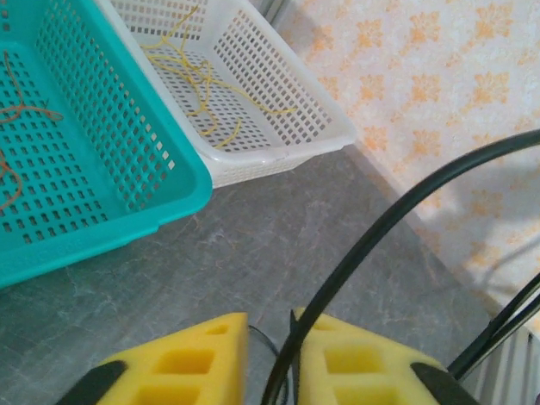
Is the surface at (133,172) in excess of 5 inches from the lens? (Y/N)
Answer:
Y
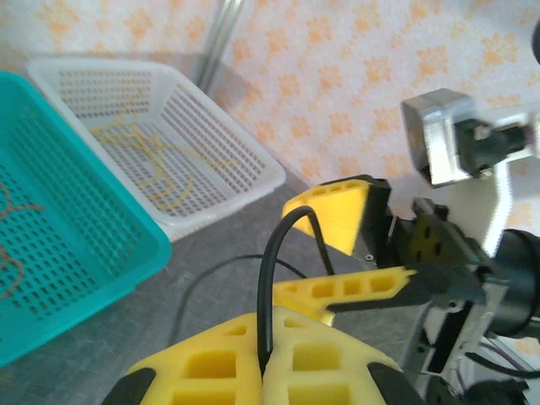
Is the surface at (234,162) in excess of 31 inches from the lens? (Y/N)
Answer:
N
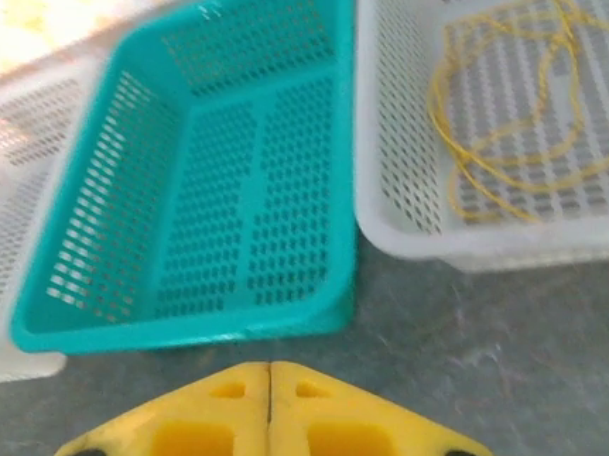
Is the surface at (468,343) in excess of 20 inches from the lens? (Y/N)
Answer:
N
